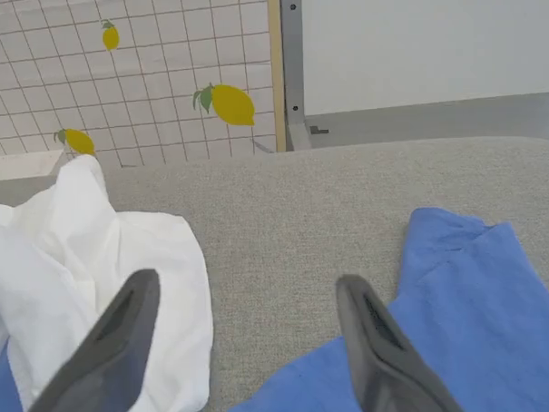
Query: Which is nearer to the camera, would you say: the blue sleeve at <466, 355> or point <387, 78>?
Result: The blue sleeve at <466, 355> is the nearer one.
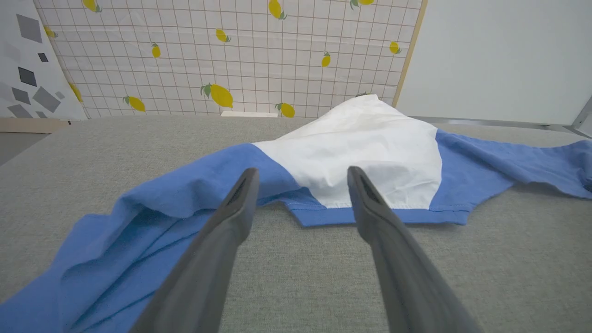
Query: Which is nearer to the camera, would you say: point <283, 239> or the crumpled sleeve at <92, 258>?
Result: The crumpled sleeve at <92, 258> is the nearer one.
